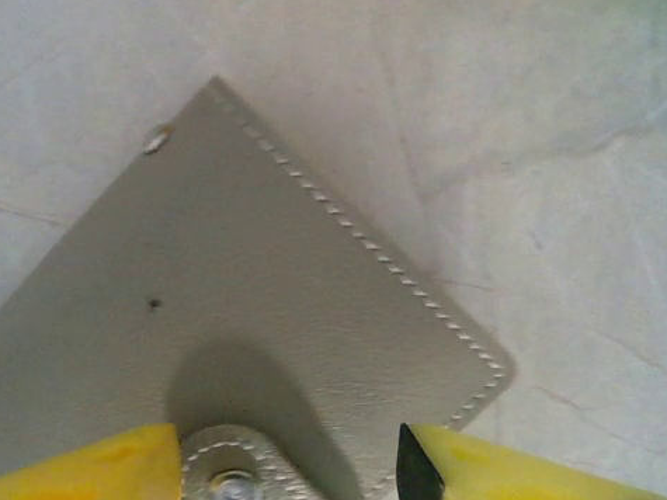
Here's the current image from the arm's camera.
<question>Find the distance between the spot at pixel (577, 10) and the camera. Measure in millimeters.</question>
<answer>112</answer>
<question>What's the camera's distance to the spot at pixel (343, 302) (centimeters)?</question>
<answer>9.6</answer>
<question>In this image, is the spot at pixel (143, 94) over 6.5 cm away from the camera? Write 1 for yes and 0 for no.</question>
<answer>1</answer>
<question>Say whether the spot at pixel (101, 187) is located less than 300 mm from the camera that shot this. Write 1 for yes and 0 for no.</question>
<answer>1</answer>
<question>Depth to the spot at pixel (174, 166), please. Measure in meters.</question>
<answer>0.093</answer>
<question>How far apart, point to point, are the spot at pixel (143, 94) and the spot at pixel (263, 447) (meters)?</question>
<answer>0.071</answer>
